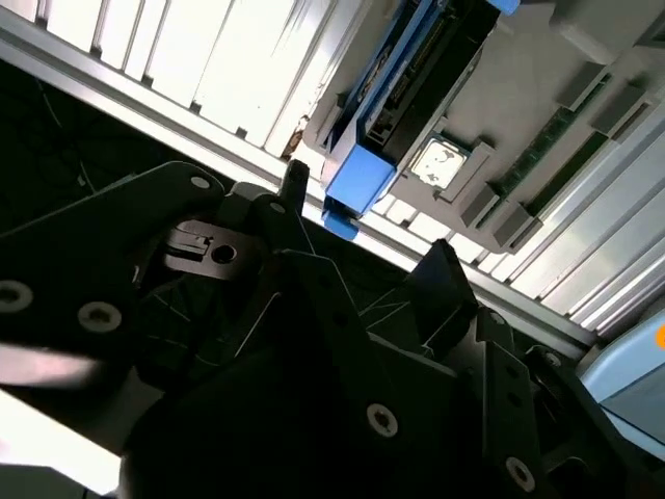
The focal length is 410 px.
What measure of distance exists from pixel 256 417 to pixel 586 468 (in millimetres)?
78

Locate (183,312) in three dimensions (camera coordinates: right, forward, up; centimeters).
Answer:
(-52.7, 146.4, -23.2)

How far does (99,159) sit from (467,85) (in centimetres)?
121.6

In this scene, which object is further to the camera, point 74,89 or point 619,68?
point 74,89

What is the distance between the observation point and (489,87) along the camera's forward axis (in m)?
0.297

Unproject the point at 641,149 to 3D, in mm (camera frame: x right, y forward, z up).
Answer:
(246, 322, 78)

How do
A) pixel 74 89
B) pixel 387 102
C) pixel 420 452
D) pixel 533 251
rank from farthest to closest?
1. pixel 533 251
2. pixel 74 89
3. pixel 387 102
4. pixel 420 452

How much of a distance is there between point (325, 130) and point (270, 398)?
243mm

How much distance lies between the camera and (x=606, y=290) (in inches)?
15.36

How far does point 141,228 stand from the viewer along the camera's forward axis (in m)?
0.082

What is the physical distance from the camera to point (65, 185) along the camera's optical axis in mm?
1250

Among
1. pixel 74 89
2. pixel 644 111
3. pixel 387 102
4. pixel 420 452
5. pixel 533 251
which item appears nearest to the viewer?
pixel 420 452

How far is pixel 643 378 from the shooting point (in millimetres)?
400

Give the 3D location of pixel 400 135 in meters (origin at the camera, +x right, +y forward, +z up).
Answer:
(0.029, 0.171, 0.046)

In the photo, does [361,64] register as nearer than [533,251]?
Yes

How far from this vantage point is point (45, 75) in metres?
0.310

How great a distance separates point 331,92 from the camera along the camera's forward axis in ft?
0.999

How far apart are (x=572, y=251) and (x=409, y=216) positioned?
0.152 metres

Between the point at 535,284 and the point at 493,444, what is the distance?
0.358 m

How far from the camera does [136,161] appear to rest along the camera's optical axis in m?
1.211

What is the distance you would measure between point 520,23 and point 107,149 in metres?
1.215

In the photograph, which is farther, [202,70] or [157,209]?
[202,70]

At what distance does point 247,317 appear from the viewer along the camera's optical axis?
9.7cm
